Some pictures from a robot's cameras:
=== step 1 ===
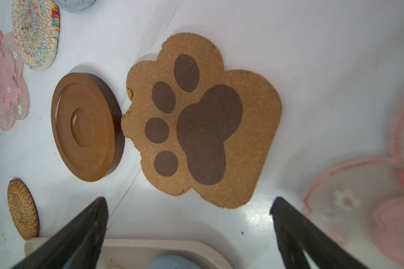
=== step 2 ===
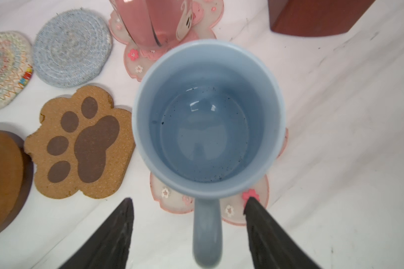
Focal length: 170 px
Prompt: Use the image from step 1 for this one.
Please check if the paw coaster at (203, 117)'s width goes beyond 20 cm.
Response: no

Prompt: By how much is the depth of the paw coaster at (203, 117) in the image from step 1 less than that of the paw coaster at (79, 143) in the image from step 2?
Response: 6.4 cm

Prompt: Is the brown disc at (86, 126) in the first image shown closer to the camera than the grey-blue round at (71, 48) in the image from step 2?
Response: yes

